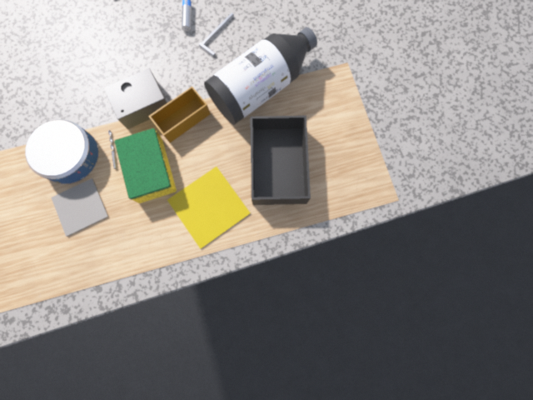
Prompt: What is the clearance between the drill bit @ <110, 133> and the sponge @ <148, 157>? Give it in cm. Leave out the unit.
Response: 1.4

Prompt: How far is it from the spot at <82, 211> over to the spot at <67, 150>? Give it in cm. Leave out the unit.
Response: 8.4

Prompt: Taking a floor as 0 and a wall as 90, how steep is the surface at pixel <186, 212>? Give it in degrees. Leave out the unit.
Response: 0

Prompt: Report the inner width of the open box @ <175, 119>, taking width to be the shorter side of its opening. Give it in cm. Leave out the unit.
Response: 3.3

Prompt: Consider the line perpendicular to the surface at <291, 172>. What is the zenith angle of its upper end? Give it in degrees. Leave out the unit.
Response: 0

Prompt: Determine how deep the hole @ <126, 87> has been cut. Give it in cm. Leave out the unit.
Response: 0.5

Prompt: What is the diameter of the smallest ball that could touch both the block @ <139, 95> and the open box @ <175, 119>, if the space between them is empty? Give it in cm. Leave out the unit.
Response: 0.6

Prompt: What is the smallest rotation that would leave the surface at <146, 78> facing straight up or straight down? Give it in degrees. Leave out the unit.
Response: 0

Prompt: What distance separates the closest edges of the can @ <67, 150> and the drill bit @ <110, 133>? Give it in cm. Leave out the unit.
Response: 1.7

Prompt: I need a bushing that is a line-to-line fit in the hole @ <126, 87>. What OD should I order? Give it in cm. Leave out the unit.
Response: 1.6

